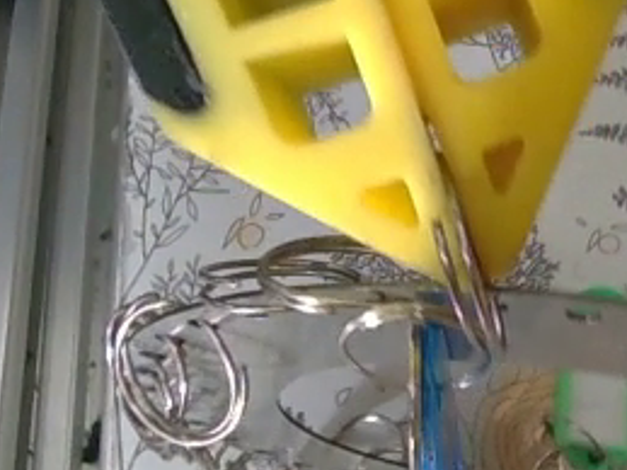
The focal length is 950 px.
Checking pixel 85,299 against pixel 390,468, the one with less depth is pixel 390,468.
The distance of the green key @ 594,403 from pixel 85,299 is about 6 inches.
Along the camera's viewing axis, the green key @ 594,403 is 9 inches out.
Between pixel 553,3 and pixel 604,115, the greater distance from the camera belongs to pixel 604,115.
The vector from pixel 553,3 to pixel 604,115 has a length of 7 inches.
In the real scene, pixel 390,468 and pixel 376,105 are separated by 6 inches, point to point.
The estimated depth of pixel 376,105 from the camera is 4 inches.
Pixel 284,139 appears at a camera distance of 4 inches.
